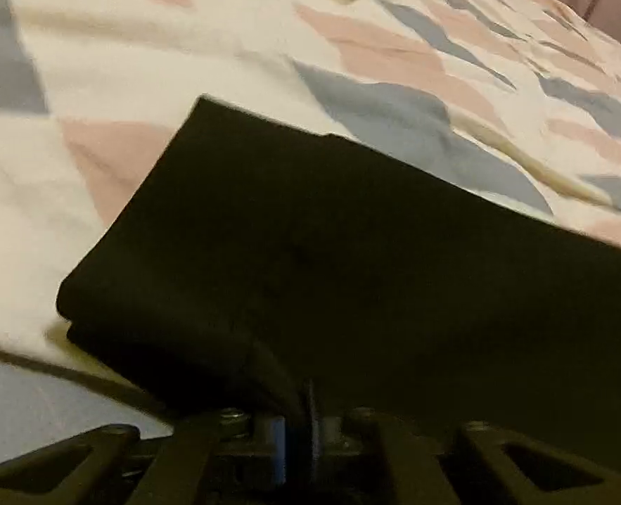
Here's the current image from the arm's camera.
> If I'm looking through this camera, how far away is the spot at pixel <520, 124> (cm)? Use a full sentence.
Looking through the camera, the spot at pixel <520, 124> is about 42.0 cm away.
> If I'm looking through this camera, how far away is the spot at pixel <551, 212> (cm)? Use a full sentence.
Looking through the camera, the spot at pixel <551, 212> is about 29.5 cm away.
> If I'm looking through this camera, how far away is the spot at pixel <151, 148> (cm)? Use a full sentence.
Looking through the camera, the spot at pixel <151, 148> is about 19.3 cm away.
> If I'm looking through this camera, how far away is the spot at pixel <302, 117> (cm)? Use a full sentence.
Looking through the camera, the spot at pixel <302, 117> is about 23.8 cm away.
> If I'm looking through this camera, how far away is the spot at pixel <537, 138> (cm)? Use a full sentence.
Looking through the camera, the spot at pixel <537, 138> is about 41.4 cm away.
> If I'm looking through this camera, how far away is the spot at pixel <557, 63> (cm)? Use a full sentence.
Looking through the camera, the spot at pixel <557, 63> is about 66.0 cm away.
